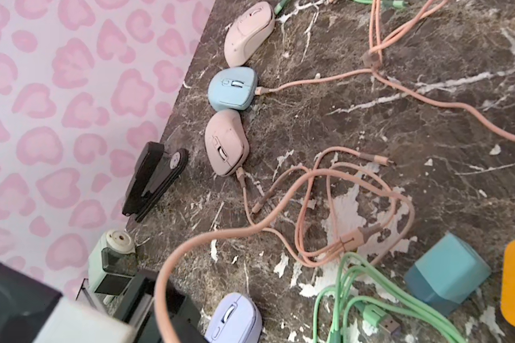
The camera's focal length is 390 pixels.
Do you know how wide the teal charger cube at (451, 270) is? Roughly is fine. ~47 mm
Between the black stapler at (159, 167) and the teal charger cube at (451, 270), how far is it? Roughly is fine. ~514 mm
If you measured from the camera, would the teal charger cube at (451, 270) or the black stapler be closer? the teal charger cube
